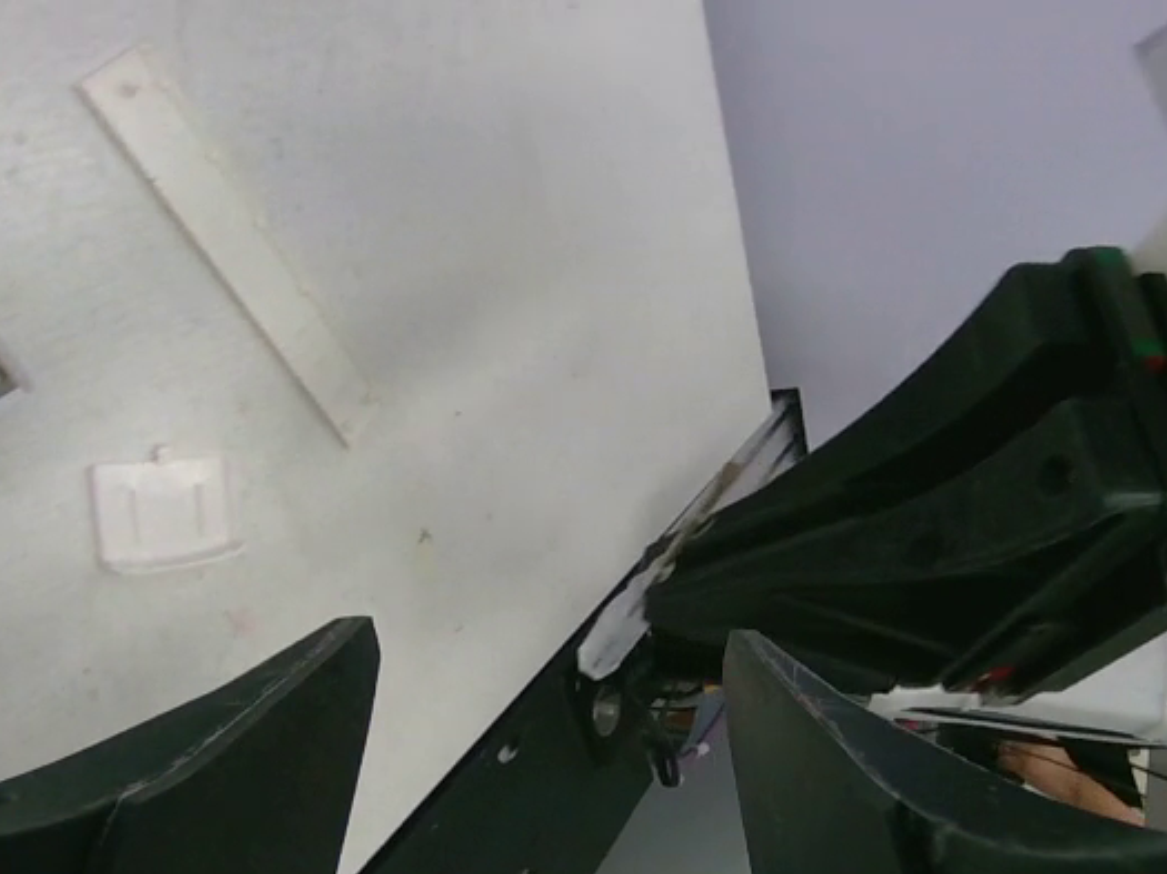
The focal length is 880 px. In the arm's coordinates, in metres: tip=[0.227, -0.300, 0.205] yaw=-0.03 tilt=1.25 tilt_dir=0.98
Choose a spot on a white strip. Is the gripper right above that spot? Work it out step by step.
White strip: pixel (132, 98)
Where the gripper would land: (16, 613)
Error right in the image ≈ 0.024 m
Error up in the image ≈ 0.162 m
Image right, in the arm's axes = (cos(yaw), sin(yaw)) = (cos(-0.03), sin(-0.03)) = (1.000, -0.030)
Image up, in the arm's axes = (-sin(yaw), cos(yaw)) = (0.030, 1.000)
Move = error right * image right + error up * image up = 0.024 * (1.000, -0.030) + 0.162 * (0.030, 1.000) = (0.029, 0.161) m
Goal = tip + move = (0.227, -0.300) + (0.029, 0.161) = (0.256, -0.139) m
Distance to move = sqrt(0.029^2 + 0.161^2) = 0.164 m
Lined up (within 0.02 m)? 0.164 >= 0.02, so no
